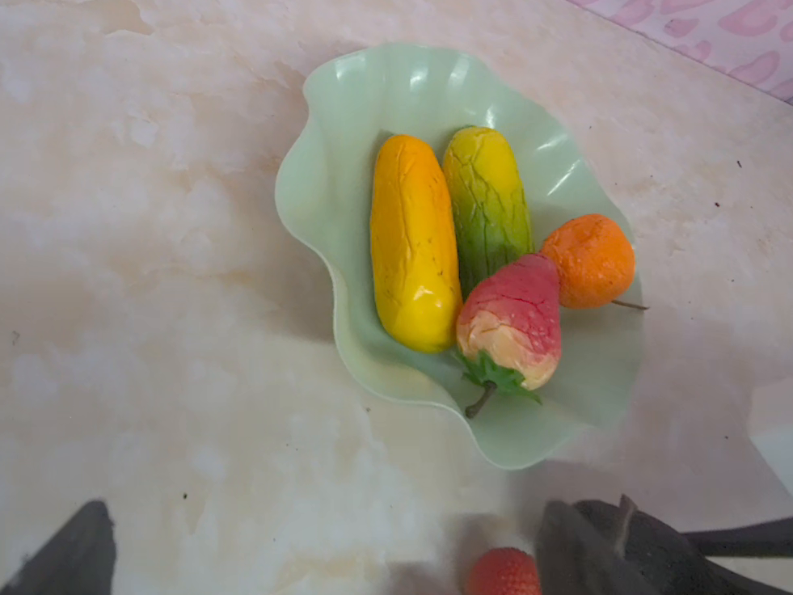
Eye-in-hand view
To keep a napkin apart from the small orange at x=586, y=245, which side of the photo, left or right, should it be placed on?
Left
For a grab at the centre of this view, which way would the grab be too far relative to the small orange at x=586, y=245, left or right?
Left
